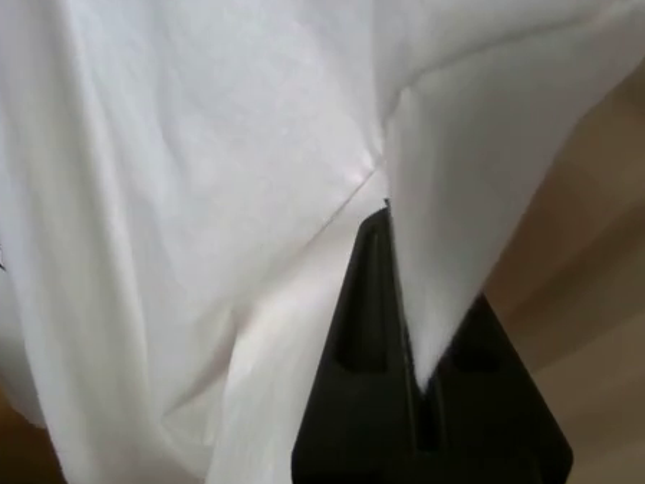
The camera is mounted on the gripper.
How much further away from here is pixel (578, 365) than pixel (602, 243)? The extra depth of pixel (578, 365) over pixel (602, 243) is 3.8 inches.
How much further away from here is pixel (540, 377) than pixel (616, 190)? The extra depth of pixel (540, 377) over pixel (616, 190) is 8.0 inches.
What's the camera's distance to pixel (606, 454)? From the viewpoint of this photo, pixel (606, 454) is 27.6 inches away.
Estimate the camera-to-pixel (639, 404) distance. The distance from the camera to pixel (639, 404) is 24.7 inches.
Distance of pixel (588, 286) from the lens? Pixel (588, 286) appears at a camera distance of 24.8 inches.
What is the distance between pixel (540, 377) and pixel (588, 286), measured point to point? Straight-line distance, pixel (540, 377) to pixel (588, 286): 8.2 inches.
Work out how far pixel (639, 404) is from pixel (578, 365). Pixel (639, 404) and pixel (578, 365) are 3.8 inches apart.
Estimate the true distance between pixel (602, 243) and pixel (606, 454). The actual distance between pixel (602, 243) and pixel (606, 454) is close to 14.6 inches.
